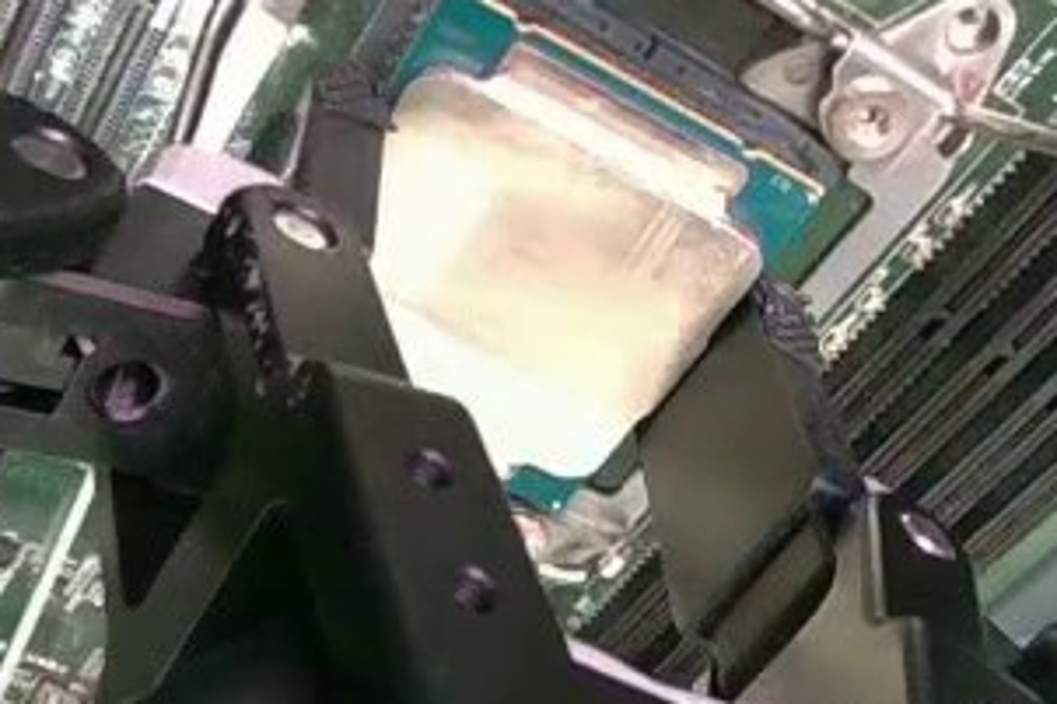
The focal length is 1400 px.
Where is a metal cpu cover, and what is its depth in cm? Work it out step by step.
Pixel: (568, 257)
Edge pixels: (391, 134), (685, 367)
Size in the image = √((685 − 391)² + (367 − 134)²) = 375 px
True size ≈ 4.1 cm
Distance = focal length × true size / size in the image = 1400 × 4.1 / 375 = 15.3 cm
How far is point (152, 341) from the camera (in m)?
0.101
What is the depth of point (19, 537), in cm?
19.0
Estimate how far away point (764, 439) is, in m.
0.136
